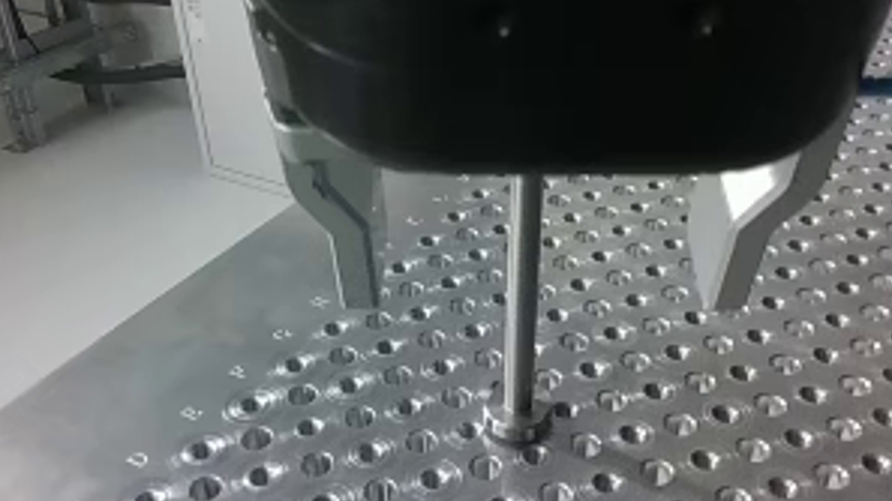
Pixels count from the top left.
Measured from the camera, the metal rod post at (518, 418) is 9.8 inches away.
